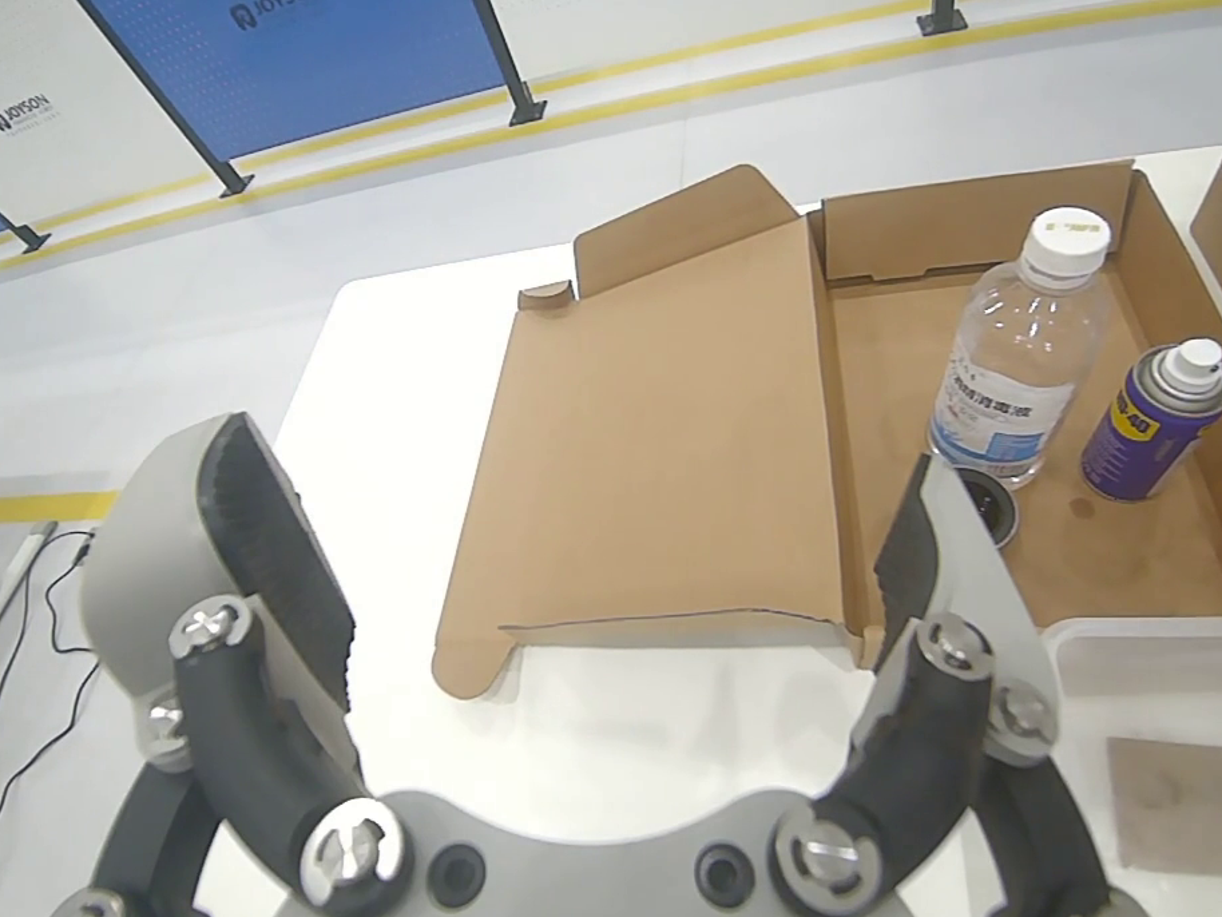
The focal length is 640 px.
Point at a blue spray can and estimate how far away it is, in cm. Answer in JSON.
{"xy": [1153, 421], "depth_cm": 30.4}
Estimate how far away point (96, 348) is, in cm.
240.1
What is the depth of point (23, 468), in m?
2.083
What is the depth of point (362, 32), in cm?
233.9
